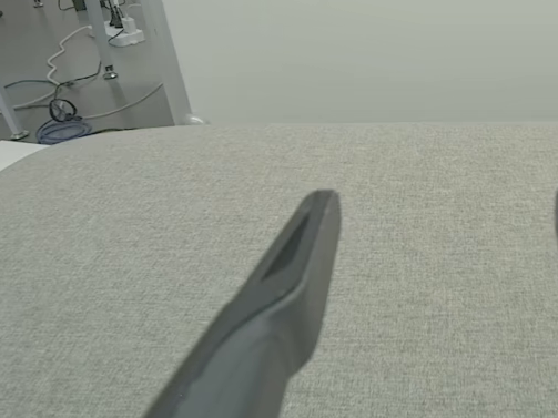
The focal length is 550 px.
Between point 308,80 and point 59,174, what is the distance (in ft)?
1.132

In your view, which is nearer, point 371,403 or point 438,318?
point 371,403

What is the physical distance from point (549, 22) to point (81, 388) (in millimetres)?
576

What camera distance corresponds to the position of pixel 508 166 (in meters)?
0.344

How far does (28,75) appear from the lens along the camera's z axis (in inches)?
70.44

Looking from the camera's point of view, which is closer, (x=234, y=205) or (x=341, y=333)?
(x=341, y=333)

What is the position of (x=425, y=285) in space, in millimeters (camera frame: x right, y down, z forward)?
(73, 39, 269)

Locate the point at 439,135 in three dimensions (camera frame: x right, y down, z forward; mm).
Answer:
(123, -57, 405)

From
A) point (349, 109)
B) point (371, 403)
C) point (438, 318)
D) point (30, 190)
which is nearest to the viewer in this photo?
point (371, 403)

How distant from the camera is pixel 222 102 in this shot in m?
0.762

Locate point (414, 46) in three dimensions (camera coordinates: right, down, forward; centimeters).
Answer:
(16.1, -20.0, 63.3)

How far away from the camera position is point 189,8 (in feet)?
2.267

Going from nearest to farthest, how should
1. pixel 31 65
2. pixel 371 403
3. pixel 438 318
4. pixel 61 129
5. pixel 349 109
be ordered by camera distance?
pixel 371 403
pixel 438 318
pixel 349 109
pixel 61 129
pixel 31 65

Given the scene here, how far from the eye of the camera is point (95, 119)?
1487 millimetres

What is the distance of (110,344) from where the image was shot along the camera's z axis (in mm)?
286

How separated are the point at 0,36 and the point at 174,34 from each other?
1.735m

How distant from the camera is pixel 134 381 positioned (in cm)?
26.3

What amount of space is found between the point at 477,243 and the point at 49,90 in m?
1.591

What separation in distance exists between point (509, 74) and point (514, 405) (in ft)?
1.690

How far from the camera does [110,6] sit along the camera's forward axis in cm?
212.7

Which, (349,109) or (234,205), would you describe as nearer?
(234,205)

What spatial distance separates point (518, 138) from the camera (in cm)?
38.3

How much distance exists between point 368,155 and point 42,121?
125.4 centimetres
